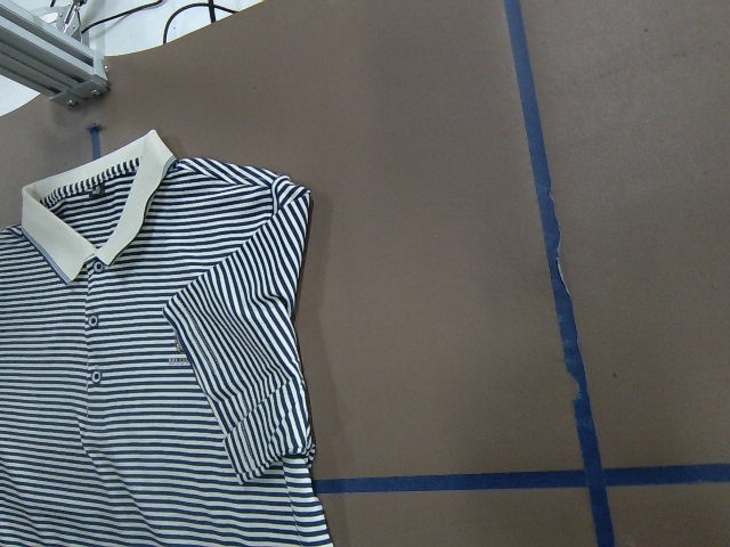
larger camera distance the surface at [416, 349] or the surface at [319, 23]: The surface at [319, 23].
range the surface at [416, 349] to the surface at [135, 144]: 330 mm.
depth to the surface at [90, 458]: 461 mm.
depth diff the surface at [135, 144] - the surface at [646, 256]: 176 mm.
